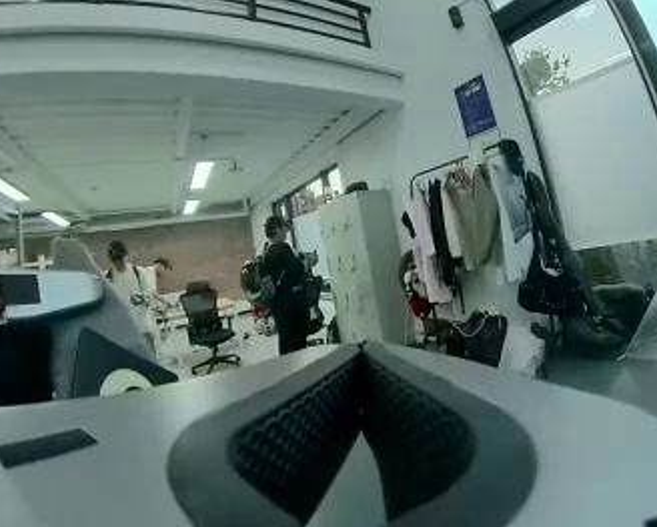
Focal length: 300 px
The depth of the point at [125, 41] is 151 cm.
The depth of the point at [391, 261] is 315 cm.
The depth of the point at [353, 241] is 320 cm.
